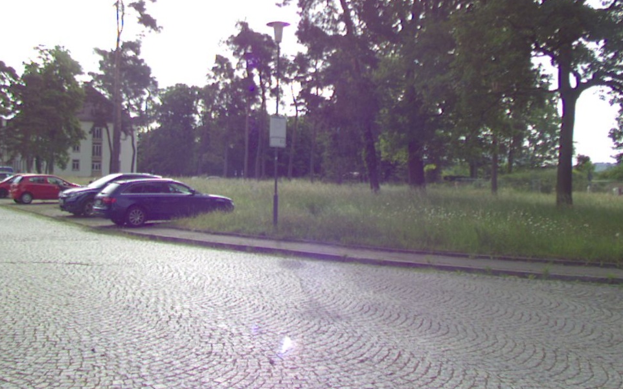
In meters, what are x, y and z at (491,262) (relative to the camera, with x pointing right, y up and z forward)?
(3.46, -1.27, 13.12)

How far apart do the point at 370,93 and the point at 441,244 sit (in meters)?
27.3

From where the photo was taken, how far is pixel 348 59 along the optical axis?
123 ft

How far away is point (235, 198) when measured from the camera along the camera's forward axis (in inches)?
985

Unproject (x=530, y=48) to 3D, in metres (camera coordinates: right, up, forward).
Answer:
(8.46, 5.58, 25.88)

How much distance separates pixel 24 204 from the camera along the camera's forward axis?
102ft

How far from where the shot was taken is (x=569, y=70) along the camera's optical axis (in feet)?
86.5

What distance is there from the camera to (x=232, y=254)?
13526 mm

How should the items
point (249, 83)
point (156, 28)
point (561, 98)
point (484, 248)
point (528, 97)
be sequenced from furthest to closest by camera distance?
1. point (249, 83)
2. point (156, 28)
3. point (528, 97)
4. point (561, 98)
5. point (484, 248)

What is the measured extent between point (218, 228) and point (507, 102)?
19.7m

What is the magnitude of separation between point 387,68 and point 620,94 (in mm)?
15595

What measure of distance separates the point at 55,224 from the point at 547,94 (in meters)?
20.6

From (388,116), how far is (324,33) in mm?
10412

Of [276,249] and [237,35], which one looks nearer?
[276,249]

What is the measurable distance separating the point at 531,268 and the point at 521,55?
11789 mm

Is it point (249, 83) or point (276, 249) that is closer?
point (276, 249)

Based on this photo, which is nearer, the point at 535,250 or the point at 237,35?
the point at 535,250

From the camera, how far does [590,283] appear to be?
11.3 meters

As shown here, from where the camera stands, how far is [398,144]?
137 ft

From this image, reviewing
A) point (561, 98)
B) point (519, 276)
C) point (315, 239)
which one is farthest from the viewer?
point (561, 98)

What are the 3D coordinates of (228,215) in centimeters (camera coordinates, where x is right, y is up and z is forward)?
(-238, -57, 1825)

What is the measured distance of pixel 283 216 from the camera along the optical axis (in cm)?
1672

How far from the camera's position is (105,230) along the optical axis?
19.2 meters
